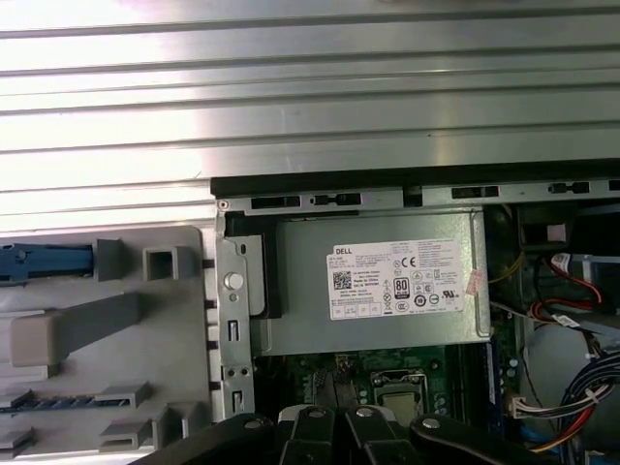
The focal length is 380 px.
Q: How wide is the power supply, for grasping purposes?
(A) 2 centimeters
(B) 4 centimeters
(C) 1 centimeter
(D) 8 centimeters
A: D
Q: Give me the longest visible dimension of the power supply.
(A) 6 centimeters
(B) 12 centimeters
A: B
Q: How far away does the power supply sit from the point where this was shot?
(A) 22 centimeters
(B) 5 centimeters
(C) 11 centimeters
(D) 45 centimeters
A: A
